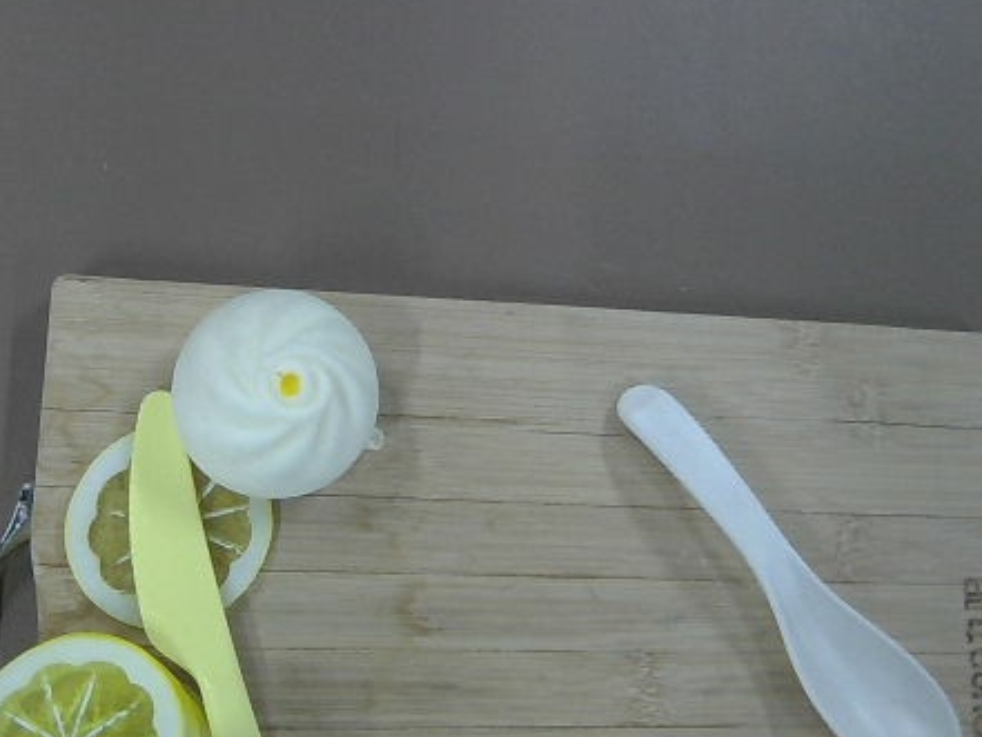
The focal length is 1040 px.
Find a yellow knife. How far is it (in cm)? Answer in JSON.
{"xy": [181, 611], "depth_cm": 29.3}
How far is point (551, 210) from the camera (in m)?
0.358
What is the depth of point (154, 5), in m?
0.346
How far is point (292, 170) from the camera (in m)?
0.345
